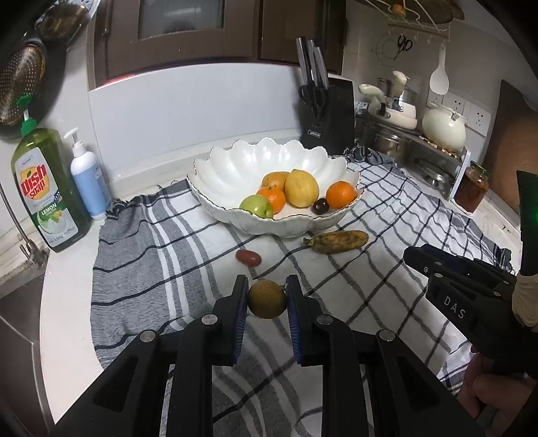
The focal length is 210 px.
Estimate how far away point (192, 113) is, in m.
0.375
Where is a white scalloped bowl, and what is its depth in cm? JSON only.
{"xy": [235, 168], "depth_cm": 40.5}
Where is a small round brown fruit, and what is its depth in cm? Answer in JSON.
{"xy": [267, 299], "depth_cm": 10.2}
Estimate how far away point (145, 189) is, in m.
0.393
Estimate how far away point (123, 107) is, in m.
0.279
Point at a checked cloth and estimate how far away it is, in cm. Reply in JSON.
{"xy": [387, 208], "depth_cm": 37.1}
